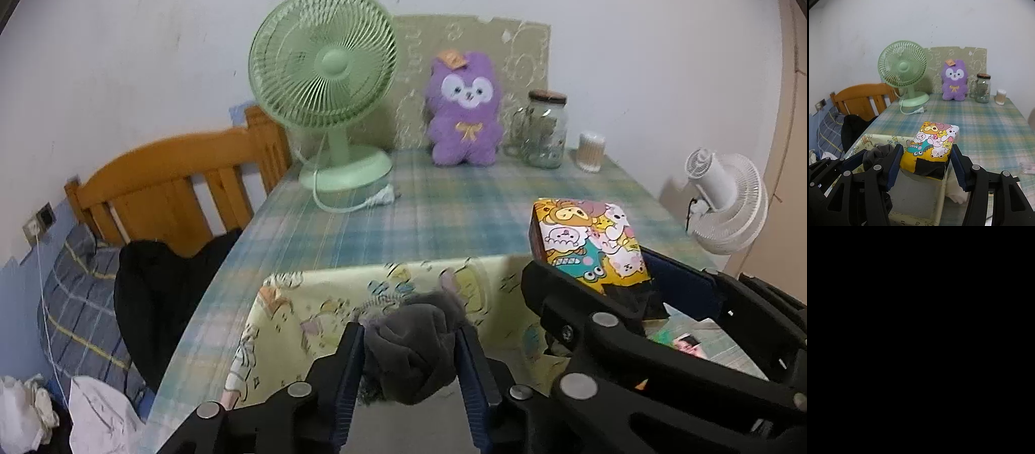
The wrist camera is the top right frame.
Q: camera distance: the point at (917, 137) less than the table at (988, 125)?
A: Yes.
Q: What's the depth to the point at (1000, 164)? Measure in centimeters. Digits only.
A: 20
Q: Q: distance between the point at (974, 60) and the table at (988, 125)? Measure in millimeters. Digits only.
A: 368
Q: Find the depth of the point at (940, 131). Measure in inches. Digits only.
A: 5
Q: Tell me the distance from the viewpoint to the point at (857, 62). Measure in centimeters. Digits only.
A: 66
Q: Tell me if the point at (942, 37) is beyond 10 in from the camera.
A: Yes.
